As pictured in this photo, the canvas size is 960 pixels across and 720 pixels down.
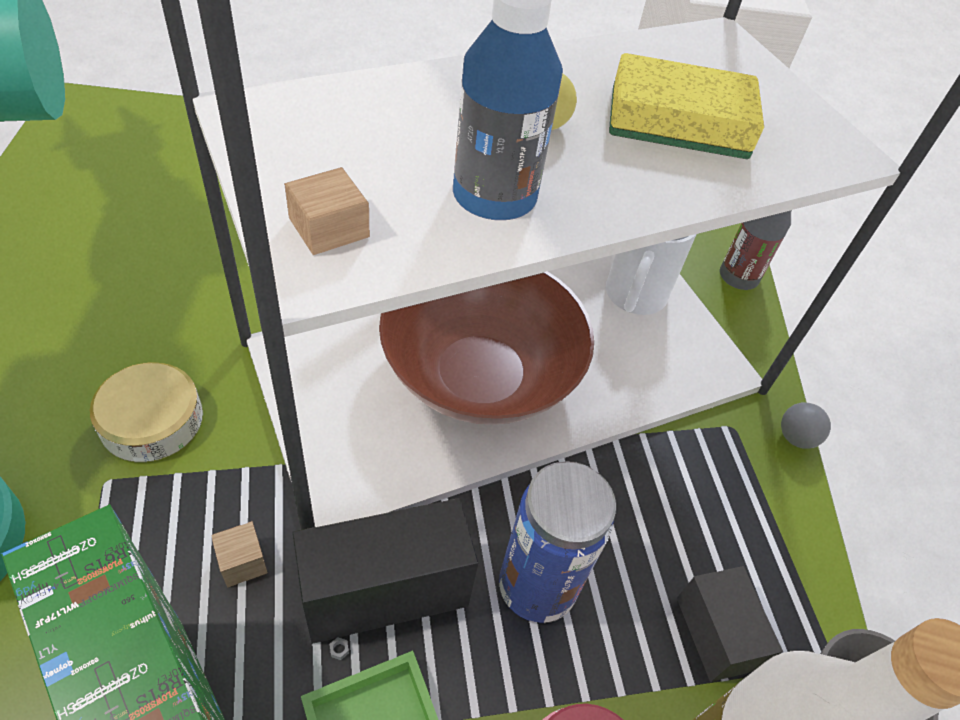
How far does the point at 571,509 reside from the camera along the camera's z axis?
1.615 feet

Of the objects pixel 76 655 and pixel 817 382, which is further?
pixel 817 382

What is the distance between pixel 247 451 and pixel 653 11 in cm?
158.0

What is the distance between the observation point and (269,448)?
666 millimetres

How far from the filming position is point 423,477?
650 mm

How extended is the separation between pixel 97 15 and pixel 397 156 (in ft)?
7.000

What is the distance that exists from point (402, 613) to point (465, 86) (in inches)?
14.65

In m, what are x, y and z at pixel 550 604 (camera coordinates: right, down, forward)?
(0.051, 0.178, 0.558)

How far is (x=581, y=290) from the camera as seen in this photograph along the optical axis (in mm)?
805

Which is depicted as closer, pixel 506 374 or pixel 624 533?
pixel 624 533

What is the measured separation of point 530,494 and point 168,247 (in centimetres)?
51.4

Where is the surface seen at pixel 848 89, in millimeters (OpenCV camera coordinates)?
(1116, -819, 2316)

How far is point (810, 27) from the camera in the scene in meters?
2.537

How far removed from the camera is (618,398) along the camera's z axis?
72.2 centimetres

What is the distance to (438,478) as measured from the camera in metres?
0.651

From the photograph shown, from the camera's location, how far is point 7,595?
56.8 cm
